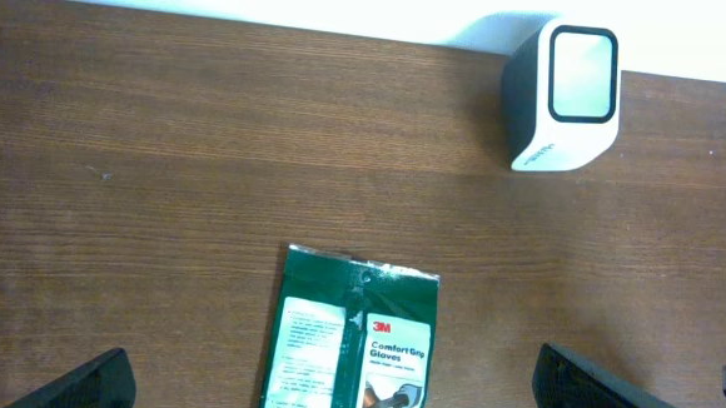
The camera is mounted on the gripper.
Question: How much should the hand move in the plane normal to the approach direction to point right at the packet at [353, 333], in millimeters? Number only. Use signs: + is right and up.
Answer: (14, -159)

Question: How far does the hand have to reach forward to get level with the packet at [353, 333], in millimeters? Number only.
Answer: 196

